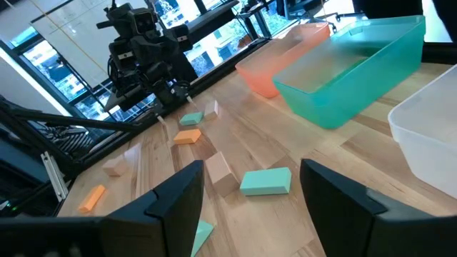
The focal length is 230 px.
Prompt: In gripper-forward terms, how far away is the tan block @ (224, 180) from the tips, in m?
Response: 0.172

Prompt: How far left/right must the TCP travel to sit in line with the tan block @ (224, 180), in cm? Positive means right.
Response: -2.3

